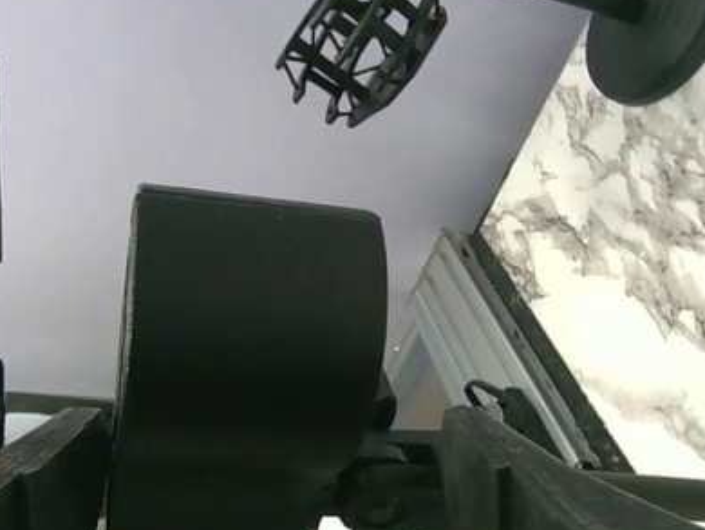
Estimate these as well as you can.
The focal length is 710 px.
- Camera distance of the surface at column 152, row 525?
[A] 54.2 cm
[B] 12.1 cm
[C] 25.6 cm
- [B] 12.1 cm
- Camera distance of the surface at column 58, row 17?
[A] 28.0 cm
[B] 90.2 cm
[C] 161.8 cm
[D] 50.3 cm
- [D] 50.3 cm
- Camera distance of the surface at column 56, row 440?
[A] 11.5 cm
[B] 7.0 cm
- [A] 11.5 cm
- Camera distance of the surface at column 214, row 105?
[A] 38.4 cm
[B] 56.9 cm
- [B] 56.9 cm
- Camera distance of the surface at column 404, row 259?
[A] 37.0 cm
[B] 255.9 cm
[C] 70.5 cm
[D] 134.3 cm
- [C] 70.5 cm
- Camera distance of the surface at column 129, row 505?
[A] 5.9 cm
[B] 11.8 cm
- [B] 11.8 cm
